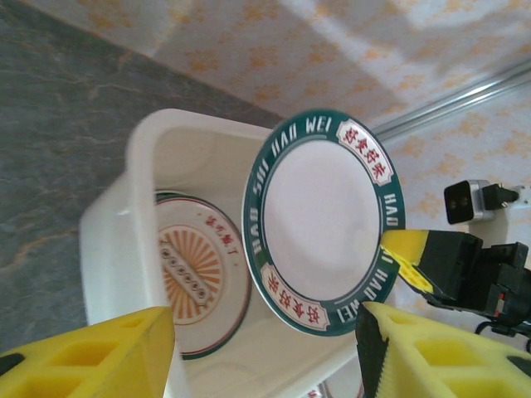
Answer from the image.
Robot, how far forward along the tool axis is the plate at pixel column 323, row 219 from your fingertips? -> Around 17.8cm
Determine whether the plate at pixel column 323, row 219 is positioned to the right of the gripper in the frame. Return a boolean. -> True
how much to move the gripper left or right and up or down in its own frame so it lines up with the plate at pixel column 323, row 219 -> 5.0cm right, then 6.6cm down
